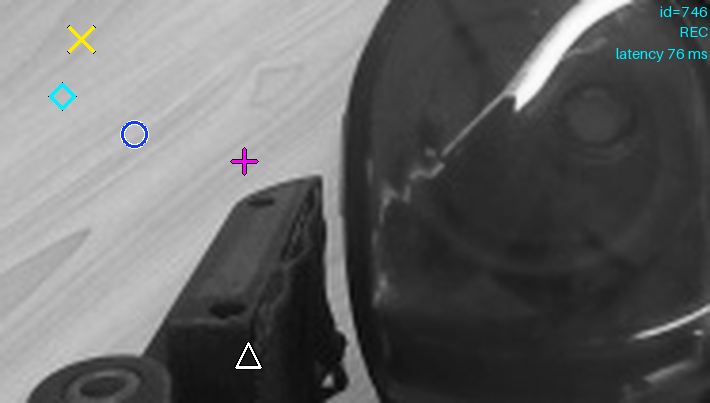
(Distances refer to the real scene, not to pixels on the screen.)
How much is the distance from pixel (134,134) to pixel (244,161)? 3.8 cm
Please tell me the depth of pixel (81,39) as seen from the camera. 28.7 cm
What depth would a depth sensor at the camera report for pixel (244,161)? 26.0 cm
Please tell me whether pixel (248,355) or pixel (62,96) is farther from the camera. pixel (62,96)
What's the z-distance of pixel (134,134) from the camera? 26.8 cm
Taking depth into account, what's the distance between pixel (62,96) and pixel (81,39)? 2.2 cm
